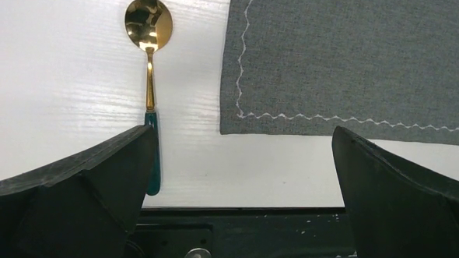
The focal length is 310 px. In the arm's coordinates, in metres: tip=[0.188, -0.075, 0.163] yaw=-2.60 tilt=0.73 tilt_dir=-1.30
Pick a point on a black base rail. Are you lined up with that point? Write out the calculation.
Black base rail: pixel (233, 242)
Spot straight below the gripper: (212, 84)
Error right in the picture ≈ 0.019 m
Error up in the picture ≈ -0.178 m
Picture right, in the arm's axes = (cos(yaw), sin(yaw)) = (cos(-2.60), sin(-2.60)) = (-0.857, -0.516)
Picture up, in the arm's axes = (-sin(yaw), cos(yaw)) = (0.516, -0.857)
Move = error right × picture right + error up × picture up = 0.019 × (-0.857, -0.516) + (-0.178) × (0.516, -0.857) = (-0.108, 0.143) m
Target = tip + move = (0.188, -0.075) + (-0.108, 0.143) = (0.080, 0.068) m
Distance to move = √((-0.108)² + 0.143²) = 0.179 m
Lined up (within 0.02 m)? 0.179 ≥ 0.02, so no
